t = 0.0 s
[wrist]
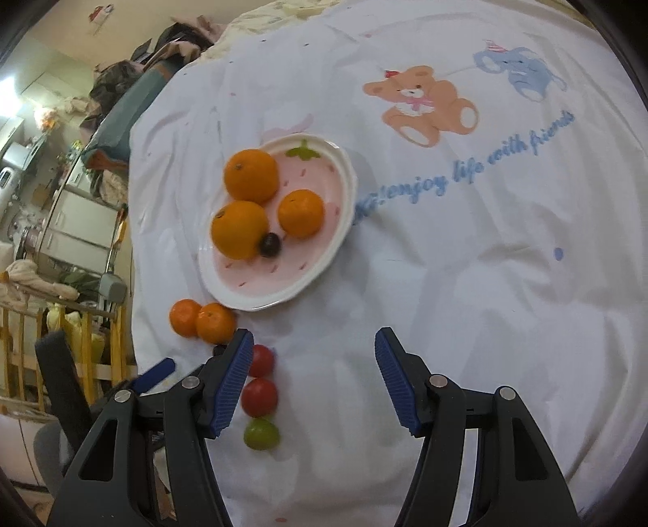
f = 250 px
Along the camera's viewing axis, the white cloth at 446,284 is 161mm out.
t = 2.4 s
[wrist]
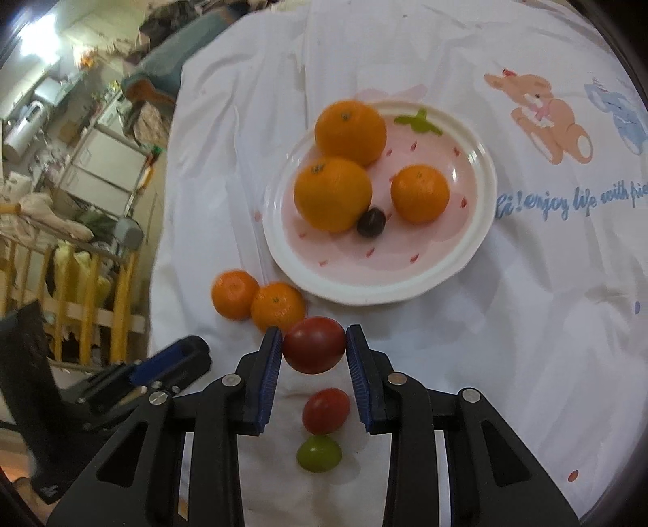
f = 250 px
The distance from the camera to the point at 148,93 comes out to 294mm.
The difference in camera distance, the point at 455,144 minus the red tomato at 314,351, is 50mm.
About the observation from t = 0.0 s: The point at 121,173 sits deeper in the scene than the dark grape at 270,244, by 174mm.
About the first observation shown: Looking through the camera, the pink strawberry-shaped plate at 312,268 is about 203mm away.
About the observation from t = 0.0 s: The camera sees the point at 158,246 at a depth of 329mm.
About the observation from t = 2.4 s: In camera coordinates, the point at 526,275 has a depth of 120mm.
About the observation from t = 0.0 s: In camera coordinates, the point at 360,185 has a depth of 210mm.
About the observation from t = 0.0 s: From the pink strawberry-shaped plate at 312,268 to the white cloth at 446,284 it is 105mm.
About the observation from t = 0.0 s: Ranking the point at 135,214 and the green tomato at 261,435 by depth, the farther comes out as the point at 135,214.
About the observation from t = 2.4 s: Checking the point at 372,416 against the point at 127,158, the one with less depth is the point at 372,416.
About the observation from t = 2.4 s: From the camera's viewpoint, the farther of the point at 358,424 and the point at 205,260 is the point at 205,260.
